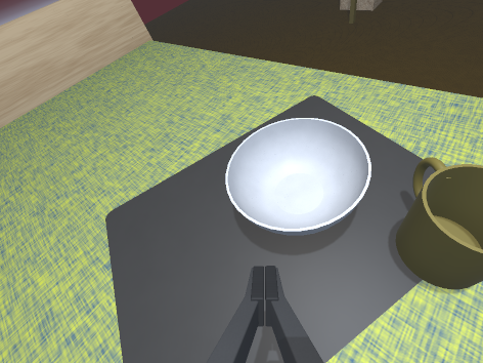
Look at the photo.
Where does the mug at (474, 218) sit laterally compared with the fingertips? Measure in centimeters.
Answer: 22.5 centimeters to the right.
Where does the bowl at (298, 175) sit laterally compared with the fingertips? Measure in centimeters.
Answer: 5.3 centimeters to the right.
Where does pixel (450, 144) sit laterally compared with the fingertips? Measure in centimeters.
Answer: 27.7 centimeters to the right.
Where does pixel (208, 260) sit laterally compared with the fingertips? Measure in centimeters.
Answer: 7.6 centimeters to the left.
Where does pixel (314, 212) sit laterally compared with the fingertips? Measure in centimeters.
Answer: 6.8 centimeters to the right.
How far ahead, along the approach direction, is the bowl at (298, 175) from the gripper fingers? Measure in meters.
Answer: 0.216 meters.
